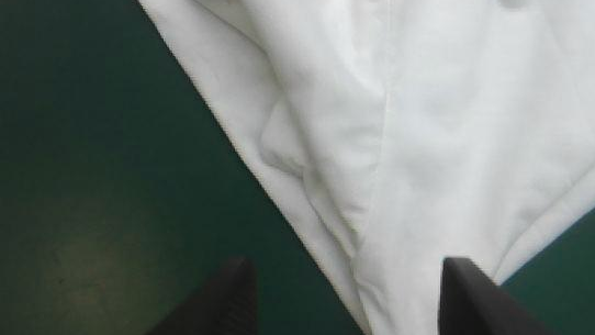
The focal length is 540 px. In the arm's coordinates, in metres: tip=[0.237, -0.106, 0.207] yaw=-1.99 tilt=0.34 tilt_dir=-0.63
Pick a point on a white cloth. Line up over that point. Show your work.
White cloth: pixel (435, 86)
Where the gripper would land: (330, 213)
Offset right in the picture ≈ 0.051 m
Offset up in the picture ≈ 0.057 m
Picture right, in the arm's axes = (cos(yaw), sin(yaw)) = (cos(-1.99), sin(-1.99)) = (-0.407, -0.913)
Picture up, in the arm's axes = (-sin(yaw), cos(yaw)) = (0.913, -0.407)
Move = offset right × picture right + offset up × picture up = 0.051 × (-0.407, -0.913) + 0.057 × (0.913, -0.407) = (0.031, -0.070) m
New position = tip + move = (0.237, -0.106) + (0.031, -0.070) = (0.268, -0.176) m
Length of the move = √(0.031² + (-0.070)²) = 0.077 m
Lined up already (within 0.02 m)? 0.077 ≥ 0.02, so no
